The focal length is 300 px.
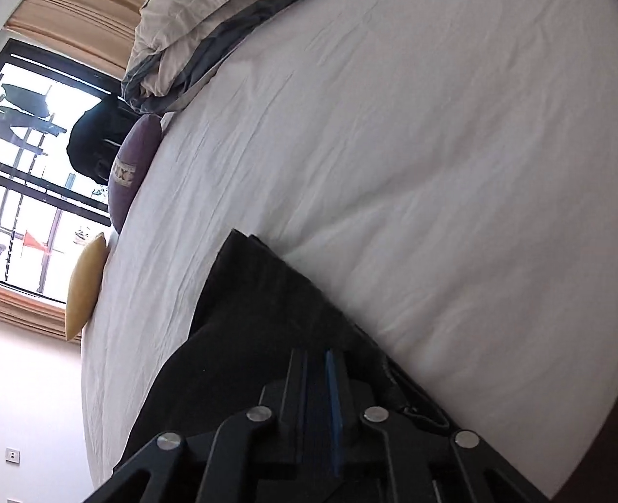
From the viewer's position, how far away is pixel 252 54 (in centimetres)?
52.0

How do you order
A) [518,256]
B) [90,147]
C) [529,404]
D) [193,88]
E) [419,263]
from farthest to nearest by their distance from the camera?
[90,147]
[193,88]
[419,263]
[518,256]
[529,404]

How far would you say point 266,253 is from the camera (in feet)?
0.62

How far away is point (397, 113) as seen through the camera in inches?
6.53

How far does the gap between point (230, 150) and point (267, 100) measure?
7.5 cm

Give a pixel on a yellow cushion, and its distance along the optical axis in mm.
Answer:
[85,286], 926 mm

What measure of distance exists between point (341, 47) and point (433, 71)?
0.470 ft

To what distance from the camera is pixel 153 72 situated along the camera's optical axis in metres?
0.79

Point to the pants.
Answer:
(248, 302)

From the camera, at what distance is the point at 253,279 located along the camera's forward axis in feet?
0.62

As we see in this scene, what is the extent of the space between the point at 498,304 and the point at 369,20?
0.31 metres

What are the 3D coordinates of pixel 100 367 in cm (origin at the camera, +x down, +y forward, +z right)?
(26.4, 55.6, -50.5)

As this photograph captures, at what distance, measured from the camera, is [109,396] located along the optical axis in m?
0.43

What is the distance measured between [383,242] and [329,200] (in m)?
0.05

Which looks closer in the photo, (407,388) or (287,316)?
(407,388)

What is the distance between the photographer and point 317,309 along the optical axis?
0.15 metres

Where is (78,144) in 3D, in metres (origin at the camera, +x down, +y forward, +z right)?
(-0.827, 1.626, -1.690)

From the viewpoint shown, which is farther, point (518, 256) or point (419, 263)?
point (419, 263)

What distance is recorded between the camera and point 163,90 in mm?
840
